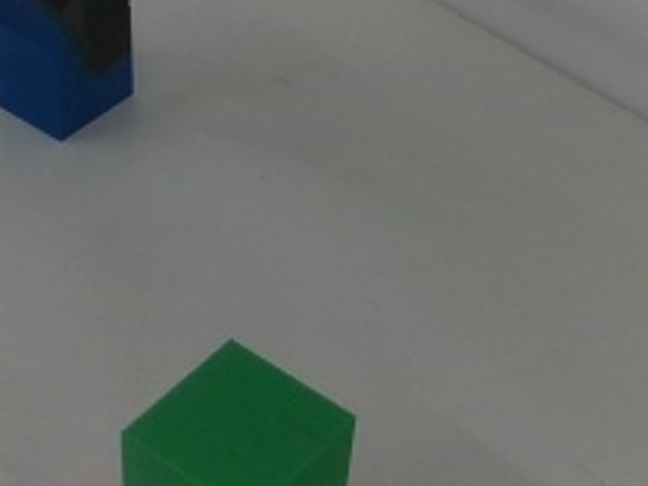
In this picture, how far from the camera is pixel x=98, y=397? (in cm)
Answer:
55.6
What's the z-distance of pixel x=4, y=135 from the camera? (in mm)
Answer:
657
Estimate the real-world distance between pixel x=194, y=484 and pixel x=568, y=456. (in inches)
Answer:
7.7
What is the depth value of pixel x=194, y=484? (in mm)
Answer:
411
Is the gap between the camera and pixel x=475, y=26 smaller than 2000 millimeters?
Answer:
Yes.
